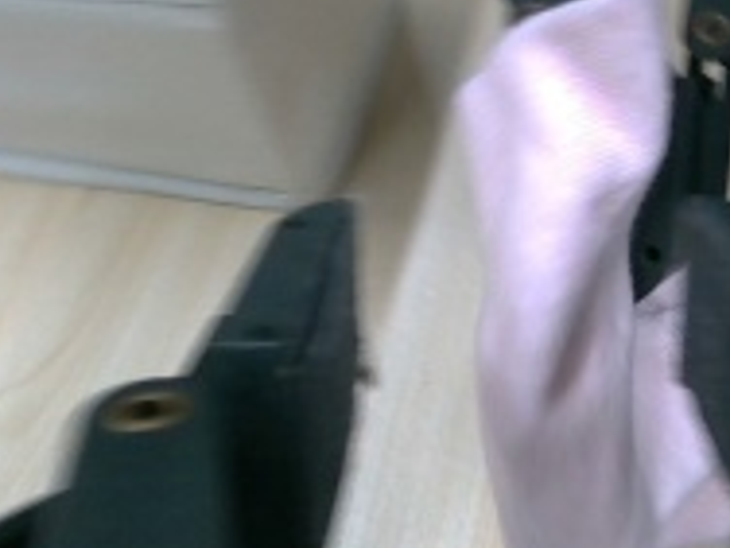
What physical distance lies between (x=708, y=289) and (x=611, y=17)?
0.147 ft

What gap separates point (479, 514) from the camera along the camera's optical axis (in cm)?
22.6

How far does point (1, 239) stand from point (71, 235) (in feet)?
0.08

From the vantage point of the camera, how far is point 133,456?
6.7cm

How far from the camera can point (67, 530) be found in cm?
6.1

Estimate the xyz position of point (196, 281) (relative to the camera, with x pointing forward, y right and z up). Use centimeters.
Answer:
(27.1, -5.1, -0.2)

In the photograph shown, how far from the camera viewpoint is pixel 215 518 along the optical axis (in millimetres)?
61

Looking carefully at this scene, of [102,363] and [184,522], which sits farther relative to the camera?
[102,363]

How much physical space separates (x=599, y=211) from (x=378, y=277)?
149mm

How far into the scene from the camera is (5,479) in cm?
25.4

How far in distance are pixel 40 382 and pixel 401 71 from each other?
0.15 metres

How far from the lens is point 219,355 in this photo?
76mm

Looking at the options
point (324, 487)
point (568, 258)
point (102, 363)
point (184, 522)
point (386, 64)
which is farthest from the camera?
point (386, 64)

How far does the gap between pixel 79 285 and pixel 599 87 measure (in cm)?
20.6

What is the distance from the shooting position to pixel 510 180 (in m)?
0.12

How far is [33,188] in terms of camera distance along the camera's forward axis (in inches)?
11.65

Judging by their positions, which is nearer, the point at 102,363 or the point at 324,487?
the point at 324,487

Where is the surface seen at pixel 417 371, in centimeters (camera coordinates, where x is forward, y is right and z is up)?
(24.6, 1.6, -2.8)

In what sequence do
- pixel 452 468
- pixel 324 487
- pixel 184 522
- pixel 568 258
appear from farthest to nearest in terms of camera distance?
pixel 452 468, pixel 568 258, pixel 324 487, pixel 184 522

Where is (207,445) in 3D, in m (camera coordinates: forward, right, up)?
(0.068, -0.012, -0.013)

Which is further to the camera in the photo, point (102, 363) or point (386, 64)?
point (386, 64)

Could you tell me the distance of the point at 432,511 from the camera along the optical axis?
229mm

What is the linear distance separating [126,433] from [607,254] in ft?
0.25
